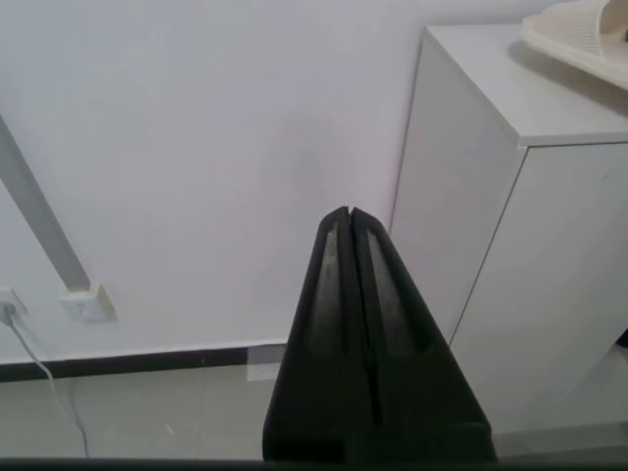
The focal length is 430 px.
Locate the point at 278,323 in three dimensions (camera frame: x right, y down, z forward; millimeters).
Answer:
(-88, 214, 1038)

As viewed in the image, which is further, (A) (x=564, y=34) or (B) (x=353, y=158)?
(B) (x=353, y=158)

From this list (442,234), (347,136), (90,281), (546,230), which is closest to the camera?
(546,230)

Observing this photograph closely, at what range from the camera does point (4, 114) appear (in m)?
0.628

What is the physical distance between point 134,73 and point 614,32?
583mm

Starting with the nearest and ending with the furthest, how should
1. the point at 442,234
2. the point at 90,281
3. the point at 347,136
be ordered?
the point at 442,234 → the point at 347,136 → the point at 90,281

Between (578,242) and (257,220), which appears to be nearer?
(578,242)

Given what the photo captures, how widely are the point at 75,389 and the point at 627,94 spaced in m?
1.258

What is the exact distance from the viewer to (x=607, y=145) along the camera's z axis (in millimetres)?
364

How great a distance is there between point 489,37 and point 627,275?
336 millimetres

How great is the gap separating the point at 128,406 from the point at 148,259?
45.5 centimetres

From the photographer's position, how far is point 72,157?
26.82 inches

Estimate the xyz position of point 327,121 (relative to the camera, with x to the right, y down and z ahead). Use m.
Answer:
(0.021, -0.180, 0.677)

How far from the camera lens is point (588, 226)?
431mm

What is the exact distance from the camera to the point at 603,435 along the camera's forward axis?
0.999 m

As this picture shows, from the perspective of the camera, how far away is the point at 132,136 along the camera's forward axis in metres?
0.667

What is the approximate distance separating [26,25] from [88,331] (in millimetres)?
686

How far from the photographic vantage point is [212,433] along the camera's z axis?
3.349ft

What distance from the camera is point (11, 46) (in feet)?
1.856

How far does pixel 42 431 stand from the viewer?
1.024 metres

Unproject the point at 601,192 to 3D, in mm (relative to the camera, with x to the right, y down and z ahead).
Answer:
(271, -40, 401)

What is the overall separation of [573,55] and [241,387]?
985mm

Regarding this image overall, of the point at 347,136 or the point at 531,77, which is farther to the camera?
the point at 347,136
